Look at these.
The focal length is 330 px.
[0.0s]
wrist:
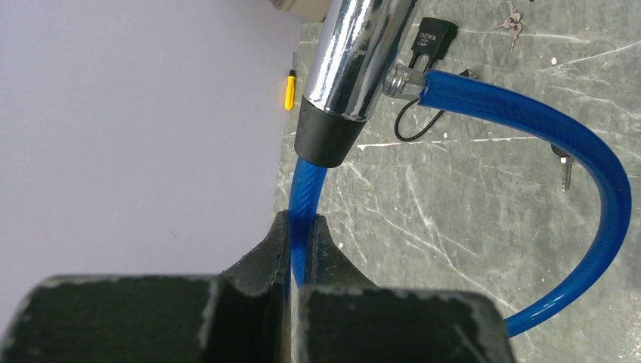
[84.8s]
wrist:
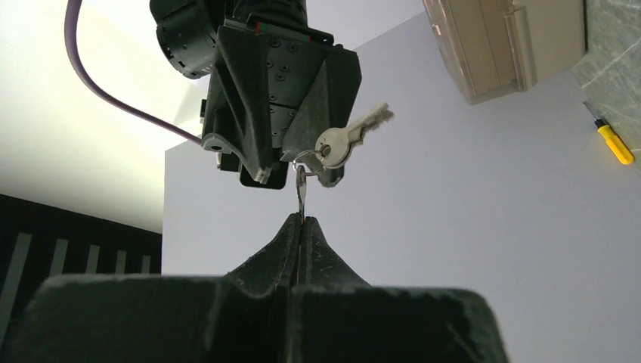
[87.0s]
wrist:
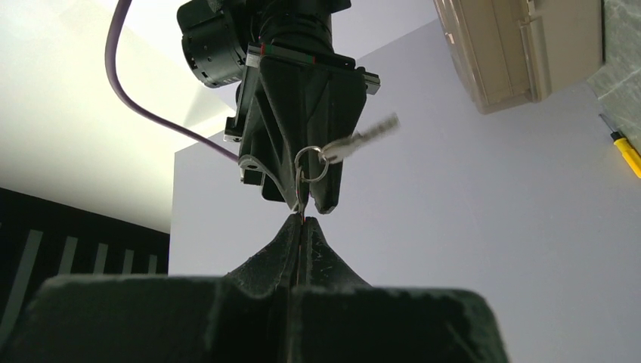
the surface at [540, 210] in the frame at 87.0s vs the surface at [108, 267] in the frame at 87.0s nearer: the surface at [540, 210] in the frame at 87.0s
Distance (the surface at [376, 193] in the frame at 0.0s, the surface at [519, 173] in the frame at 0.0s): 21.5 cm
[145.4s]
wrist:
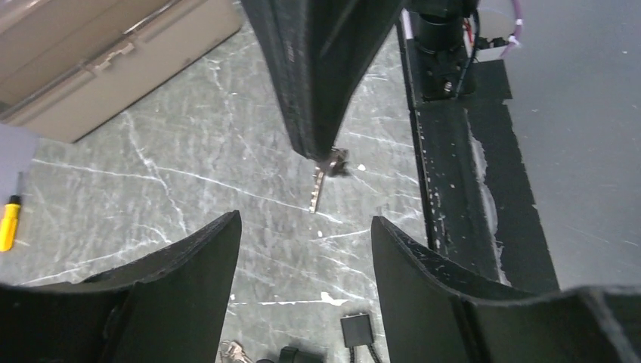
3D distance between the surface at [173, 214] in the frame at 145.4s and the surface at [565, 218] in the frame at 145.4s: 52.1 cm
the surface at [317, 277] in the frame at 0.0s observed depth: 7.9 cm
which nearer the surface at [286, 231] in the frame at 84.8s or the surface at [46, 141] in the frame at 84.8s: the surface at [286, 231] in the frame at 84.8s
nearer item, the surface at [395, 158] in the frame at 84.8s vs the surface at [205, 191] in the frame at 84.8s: the surface at [395, 158] in the frame at 84.8s
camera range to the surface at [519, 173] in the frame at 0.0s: 36.3 cm
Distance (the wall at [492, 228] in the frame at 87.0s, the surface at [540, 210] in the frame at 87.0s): 9.4 cm
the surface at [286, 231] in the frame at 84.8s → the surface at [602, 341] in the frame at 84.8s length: 70.5 cm
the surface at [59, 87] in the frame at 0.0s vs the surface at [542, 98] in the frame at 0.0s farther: the surface at [59, 87] in the frame at 0.0s
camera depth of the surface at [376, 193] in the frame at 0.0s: 53.1 cm
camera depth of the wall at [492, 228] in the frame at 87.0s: 67.9 cm
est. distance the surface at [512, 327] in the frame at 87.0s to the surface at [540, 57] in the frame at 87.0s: 49.7 cm
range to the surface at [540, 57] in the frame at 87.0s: 56.3 cm
